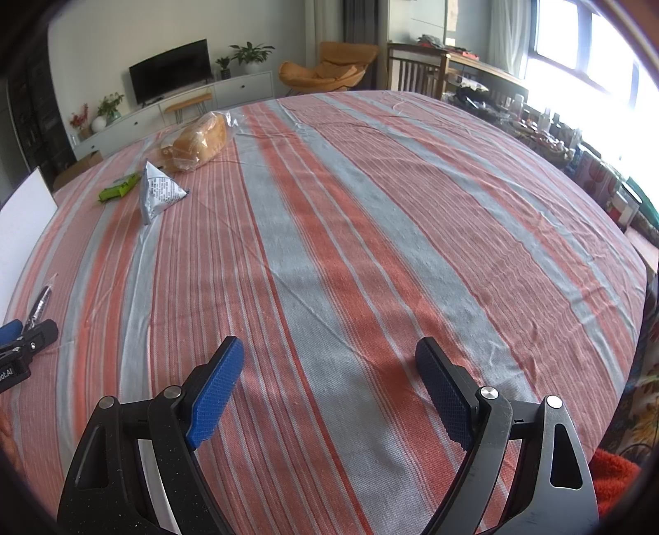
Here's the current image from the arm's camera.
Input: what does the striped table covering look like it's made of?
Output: it looks like woven fabric.
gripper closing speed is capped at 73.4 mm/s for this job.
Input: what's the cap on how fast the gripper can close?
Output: the closing speed is capped at 73.4 mm/s.
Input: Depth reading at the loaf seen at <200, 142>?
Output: 22.3 centimetres
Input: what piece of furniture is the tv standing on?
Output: a long white cabinet
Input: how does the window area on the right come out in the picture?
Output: it's overexposed, with bright daylight washing it out to white.
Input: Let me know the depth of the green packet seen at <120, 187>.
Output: 22.4 centimetres
